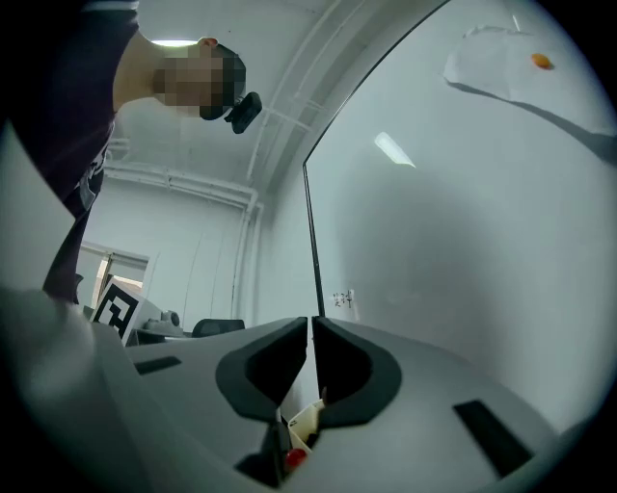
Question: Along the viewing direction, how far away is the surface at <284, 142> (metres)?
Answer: 1.80

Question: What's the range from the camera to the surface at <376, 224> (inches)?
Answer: 9

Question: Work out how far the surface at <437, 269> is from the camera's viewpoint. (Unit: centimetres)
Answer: 13

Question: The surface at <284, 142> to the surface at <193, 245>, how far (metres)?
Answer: 1.86

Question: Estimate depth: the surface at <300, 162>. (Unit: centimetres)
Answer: 172

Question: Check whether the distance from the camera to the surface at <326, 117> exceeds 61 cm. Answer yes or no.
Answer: yes

